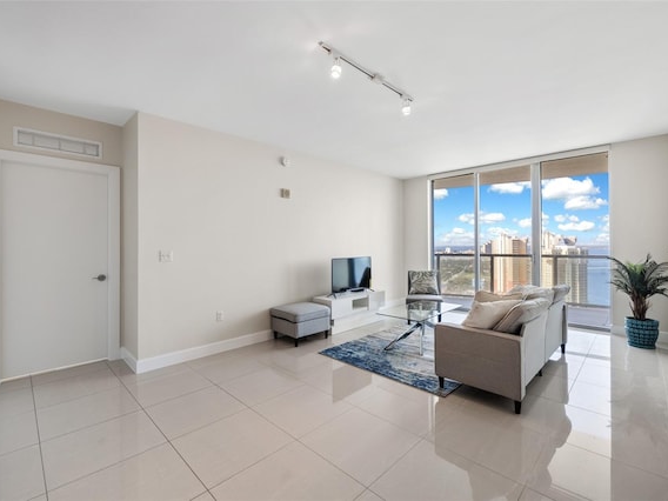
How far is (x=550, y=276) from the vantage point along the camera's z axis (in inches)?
205

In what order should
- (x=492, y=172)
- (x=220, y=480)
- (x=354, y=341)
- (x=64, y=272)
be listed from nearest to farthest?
(x=220, y=480), (x=64, y=272), (x=354, y=341), (x=492, y=172)

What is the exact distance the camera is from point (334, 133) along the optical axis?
3973 millimetres

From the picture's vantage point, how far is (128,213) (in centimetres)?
351

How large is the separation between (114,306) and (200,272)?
103 cm

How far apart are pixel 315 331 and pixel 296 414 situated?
180 centimetres

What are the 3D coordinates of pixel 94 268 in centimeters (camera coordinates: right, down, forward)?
(-269, 20, 355)

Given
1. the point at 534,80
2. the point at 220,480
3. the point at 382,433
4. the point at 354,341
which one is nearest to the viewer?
the point at 220,480

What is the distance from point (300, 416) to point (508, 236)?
15.8 feet

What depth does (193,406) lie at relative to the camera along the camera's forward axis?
2.62m

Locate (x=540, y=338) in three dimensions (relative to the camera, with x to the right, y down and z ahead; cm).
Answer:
(188, 80, 290)

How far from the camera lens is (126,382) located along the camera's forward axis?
3061 mm

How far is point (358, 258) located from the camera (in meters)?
5.32

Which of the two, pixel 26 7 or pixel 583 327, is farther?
pixel 583 327

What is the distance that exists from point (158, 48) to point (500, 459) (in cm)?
354

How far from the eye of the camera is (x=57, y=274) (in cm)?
335

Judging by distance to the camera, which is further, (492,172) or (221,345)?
(492,172)

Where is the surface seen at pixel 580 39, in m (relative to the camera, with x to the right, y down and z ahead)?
(1.68, -1.44, 2.17)

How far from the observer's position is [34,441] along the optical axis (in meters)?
2.15

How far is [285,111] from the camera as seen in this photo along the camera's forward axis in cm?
329

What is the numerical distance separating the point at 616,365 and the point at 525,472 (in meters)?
2.48

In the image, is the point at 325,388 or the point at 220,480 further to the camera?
the point at 325,388

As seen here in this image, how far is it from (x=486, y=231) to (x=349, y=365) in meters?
3.86
